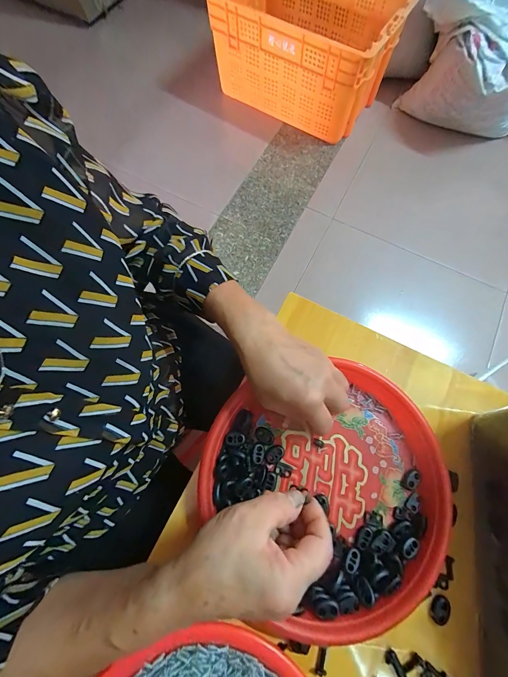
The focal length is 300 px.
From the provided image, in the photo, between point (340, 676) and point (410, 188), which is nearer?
point (340, 676)

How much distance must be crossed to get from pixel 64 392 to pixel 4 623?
175 millimetres

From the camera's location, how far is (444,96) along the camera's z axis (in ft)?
3.040

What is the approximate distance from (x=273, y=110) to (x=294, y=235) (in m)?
0.519

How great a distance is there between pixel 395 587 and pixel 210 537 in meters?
0.192

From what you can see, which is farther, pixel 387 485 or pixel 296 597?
pixel 387 485

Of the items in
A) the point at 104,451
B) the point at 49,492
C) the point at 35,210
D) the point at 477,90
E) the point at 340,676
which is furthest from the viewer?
the point at 477,90

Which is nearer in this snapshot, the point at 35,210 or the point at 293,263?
the point at 35,210

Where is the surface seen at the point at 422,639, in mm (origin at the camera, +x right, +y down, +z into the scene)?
(154, 269, 284)

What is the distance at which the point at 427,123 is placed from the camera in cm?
112.5

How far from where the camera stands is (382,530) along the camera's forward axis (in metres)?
0.300

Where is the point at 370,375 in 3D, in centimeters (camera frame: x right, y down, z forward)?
(12.8, 3.8, 32.1)

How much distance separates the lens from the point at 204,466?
310 millimetres

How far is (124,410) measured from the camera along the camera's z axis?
24.5cm

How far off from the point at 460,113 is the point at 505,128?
0.276 meters

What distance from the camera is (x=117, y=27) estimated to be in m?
1.339

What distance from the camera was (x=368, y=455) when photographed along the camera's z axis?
12.70 inches

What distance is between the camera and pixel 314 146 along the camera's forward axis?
3.647 ft

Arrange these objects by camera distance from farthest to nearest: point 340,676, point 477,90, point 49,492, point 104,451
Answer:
1. point 477,90
2. point 340,676
3. point 104,451
4. point 49,492

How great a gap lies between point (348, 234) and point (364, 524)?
0.928 meters

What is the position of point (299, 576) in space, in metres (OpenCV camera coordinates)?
(0.030, 0.150, 0.201)

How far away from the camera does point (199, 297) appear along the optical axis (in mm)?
301

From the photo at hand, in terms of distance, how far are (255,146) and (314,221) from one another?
419 mm
